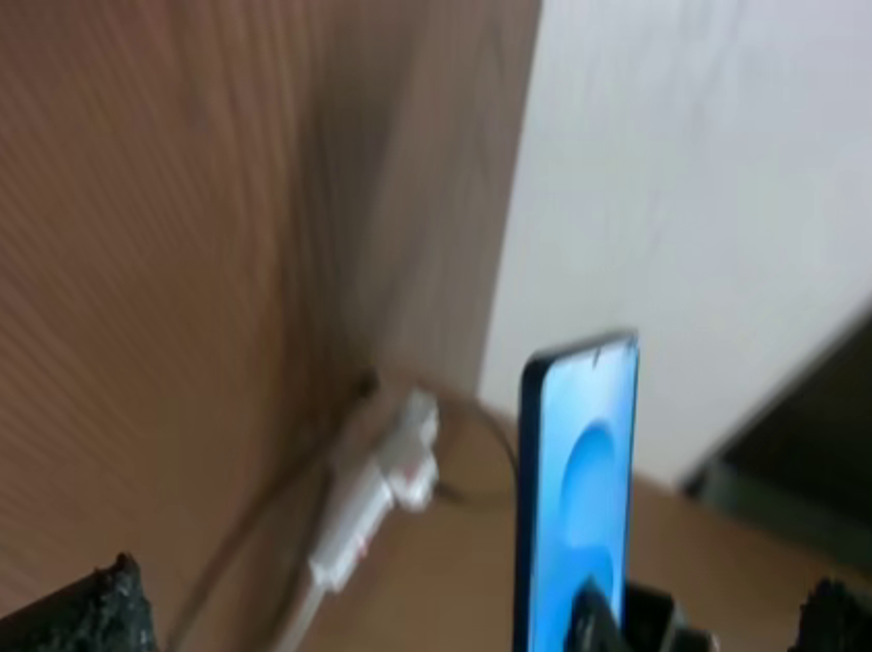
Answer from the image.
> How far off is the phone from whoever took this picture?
Around 21.5cm
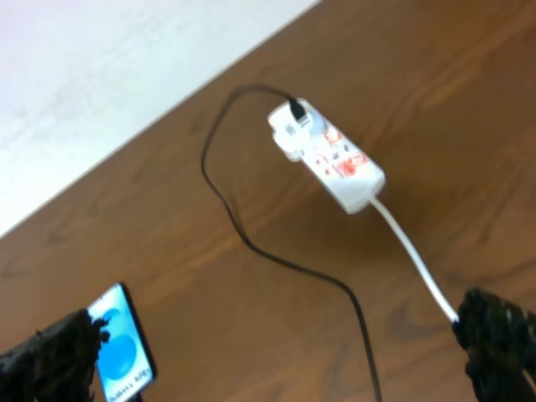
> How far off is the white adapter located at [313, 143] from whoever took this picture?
Around 49.2cm
